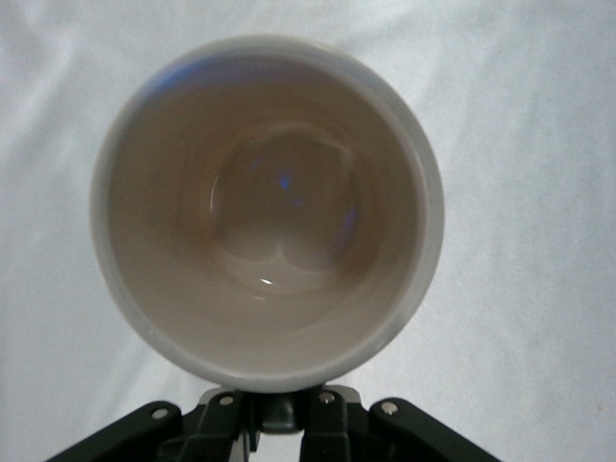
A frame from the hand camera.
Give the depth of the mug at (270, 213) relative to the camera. The depth is 171 mm.
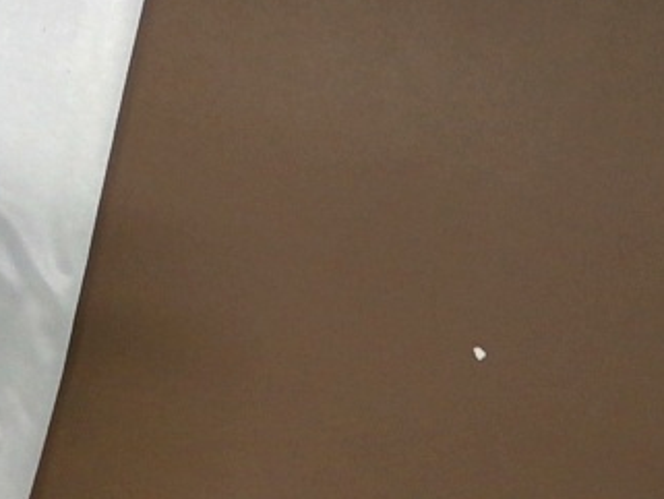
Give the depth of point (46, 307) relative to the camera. The depth is 563 mm.
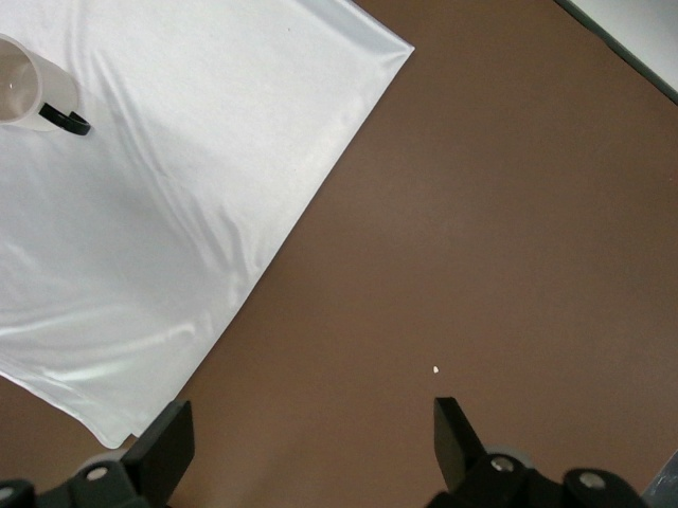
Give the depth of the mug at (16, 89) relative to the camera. The depth is 450 mm.
